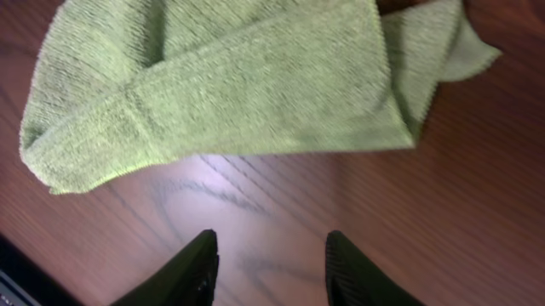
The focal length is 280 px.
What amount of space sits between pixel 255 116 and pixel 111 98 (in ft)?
0.308

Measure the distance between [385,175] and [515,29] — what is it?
0.104 metres

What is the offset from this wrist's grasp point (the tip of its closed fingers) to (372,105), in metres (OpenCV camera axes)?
(0.055, -0.060, 0.053)

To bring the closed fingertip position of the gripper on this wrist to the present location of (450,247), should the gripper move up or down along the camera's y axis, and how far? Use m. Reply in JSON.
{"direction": "down", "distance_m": 0.026}

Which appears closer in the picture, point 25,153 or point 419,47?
point 419,47

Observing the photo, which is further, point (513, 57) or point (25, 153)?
point (25, 153)

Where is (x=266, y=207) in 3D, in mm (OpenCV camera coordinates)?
(-3, 41, 202)

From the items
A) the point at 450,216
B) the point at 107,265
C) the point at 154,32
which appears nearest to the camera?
the point at 450,216

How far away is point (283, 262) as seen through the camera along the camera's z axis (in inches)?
8.19

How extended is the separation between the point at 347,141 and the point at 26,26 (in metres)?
0.278

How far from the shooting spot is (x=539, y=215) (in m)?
0.159

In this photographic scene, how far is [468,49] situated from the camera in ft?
0.499

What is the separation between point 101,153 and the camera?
0.637 feet

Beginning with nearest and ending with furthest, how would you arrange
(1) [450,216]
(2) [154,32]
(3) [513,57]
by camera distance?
1. (3) [513,57]
2. (1) [450,216]
3. (2) [154,32]

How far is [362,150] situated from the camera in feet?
0.578

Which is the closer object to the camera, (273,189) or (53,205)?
(273,189)

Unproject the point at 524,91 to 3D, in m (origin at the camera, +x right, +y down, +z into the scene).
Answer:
(0.140, -0.033, 0.150)

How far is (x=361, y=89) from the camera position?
0.143m

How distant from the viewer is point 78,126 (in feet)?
0.614

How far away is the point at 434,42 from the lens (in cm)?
15.5

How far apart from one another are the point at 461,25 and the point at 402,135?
0.222 feet

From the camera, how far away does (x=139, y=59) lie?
192mm

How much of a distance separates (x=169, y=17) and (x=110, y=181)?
145 mm

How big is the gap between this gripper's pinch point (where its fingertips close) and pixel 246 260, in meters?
0.133

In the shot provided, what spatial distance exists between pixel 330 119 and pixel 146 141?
117 mm

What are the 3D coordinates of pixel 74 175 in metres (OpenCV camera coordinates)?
(-0.152, 0.018, 0.213)

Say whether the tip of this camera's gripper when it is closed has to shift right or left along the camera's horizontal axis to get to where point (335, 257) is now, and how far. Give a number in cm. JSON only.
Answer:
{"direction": "right", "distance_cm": 2.0}
